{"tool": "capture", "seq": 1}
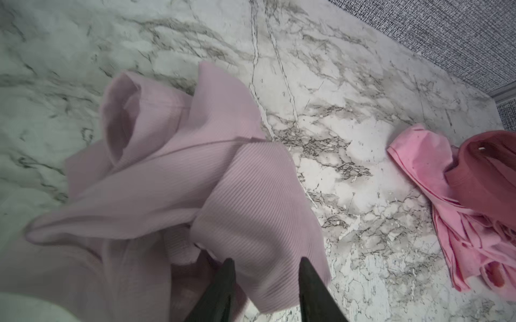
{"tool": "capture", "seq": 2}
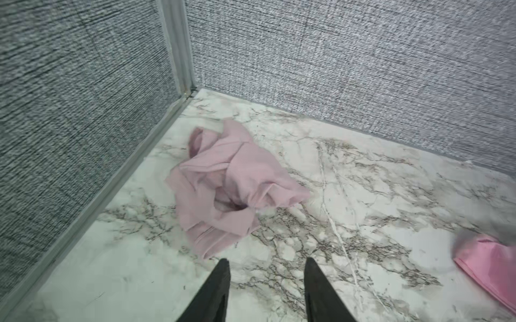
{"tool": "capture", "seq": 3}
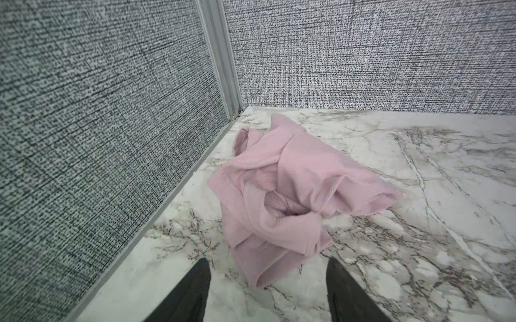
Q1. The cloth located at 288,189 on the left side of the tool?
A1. no

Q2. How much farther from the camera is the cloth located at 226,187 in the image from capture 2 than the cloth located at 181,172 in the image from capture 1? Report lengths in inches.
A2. 7.5 inches

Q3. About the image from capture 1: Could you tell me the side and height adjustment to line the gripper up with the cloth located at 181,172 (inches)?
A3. 1.8 inches to the left and 1.5 inches up

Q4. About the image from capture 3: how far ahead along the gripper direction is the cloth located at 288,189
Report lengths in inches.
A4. 4.8 inches

